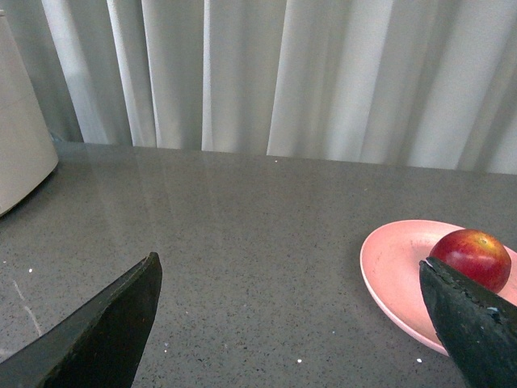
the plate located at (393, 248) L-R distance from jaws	Right by 18.6 centimeters
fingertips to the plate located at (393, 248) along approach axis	28.6 centimeters
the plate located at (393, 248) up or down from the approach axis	Down
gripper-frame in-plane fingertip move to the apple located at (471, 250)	Right by 23.7 centimeters, then down by 16.6 centimeters
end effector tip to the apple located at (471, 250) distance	35.8 centimeters
